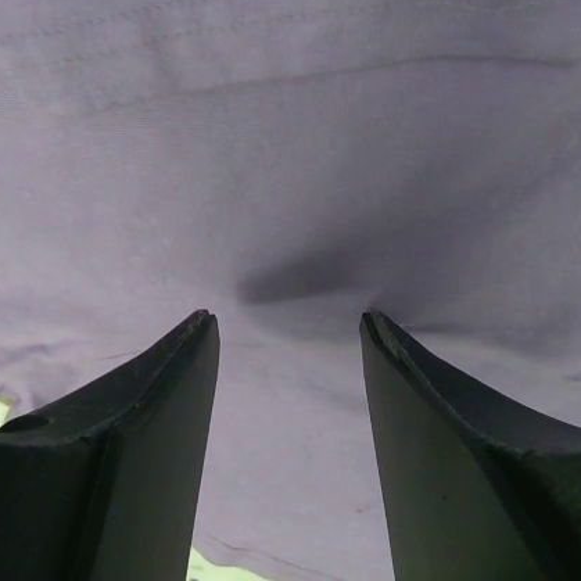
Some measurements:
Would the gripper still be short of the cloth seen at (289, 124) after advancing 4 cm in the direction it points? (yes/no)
no

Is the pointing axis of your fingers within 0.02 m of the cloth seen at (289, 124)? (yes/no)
no

